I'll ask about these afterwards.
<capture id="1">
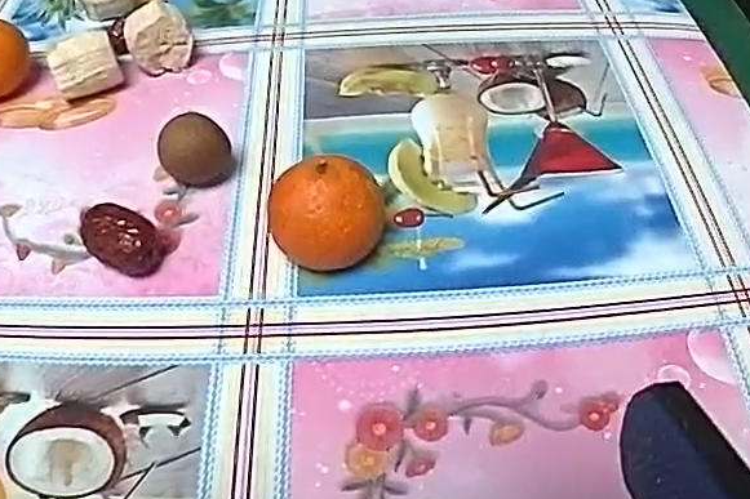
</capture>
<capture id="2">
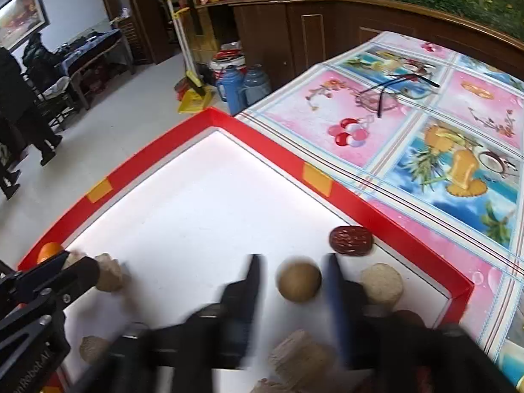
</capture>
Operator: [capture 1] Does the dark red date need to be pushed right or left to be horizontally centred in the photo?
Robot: right
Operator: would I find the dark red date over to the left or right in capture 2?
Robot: right
